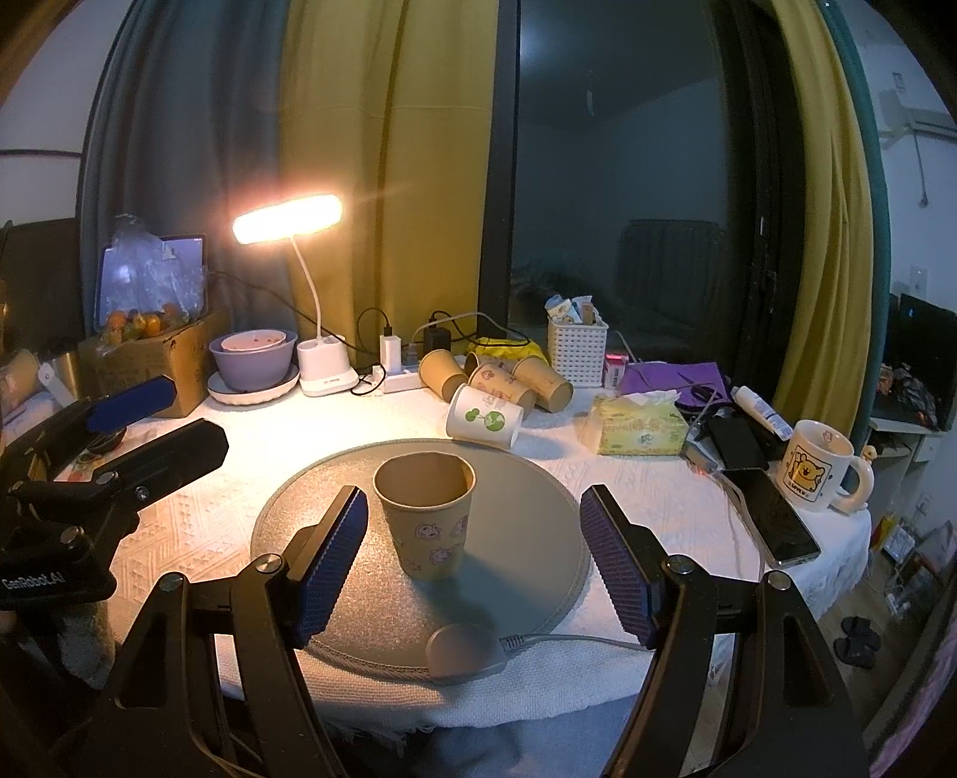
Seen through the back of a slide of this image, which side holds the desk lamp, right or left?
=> right
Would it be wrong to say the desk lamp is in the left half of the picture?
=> no
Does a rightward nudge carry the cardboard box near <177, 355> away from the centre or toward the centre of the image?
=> toward the centre
